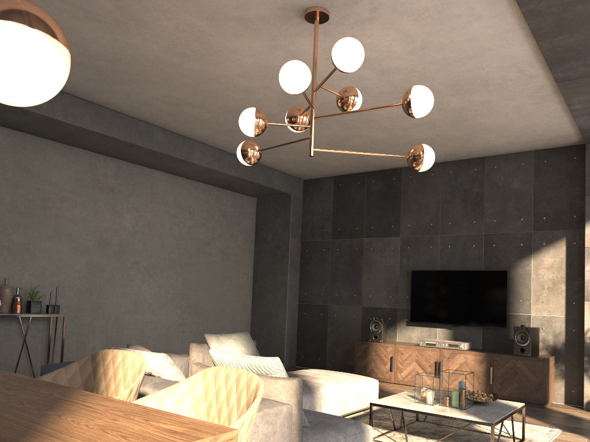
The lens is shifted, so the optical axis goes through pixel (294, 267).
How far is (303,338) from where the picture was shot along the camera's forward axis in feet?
26.8

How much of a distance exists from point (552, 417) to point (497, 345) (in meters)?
1.35

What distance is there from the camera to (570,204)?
603 centimetres

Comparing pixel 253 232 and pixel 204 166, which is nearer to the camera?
pixel 204 166

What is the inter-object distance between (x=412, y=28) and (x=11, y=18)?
3.17m

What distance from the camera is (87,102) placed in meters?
5.28

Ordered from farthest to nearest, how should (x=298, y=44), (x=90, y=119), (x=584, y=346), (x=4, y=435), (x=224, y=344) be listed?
(x=584, y=346) > (x=90, y=119) > (x=224, y=344) > (x=298, y=44) > (x=4, y=435)

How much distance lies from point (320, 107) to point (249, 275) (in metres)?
3.81

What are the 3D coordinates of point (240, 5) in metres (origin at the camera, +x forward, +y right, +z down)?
(3.44, -0.37, -1.77)

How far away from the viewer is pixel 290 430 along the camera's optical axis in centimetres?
246

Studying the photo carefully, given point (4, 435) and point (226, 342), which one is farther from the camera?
point (226, 342)

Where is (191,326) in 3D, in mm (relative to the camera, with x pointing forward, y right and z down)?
(7402, -1505, 859)

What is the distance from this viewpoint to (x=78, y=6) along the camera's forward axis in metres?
3.54

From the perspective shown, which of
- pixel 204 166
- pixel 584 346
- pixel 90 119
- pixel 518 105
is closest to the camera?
pixel 518 105

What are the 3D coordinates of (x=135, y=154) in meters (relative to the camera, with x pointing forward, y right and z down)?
(6.17, -1.94, -1.37)

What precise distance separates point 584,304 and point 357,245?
3.11 m

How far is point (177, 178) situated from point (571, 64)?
5011 mm

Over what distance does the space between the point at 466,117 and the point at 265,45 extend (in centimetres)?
244

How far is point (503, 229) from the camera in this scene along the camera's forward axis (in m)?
6.45

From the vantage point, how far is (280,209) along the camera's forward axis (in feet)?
27.1

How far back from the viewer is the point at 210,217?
25.3 feet

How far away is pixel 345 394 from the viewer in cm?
450

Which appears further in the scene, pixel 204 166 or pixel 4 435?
pixel 204 166
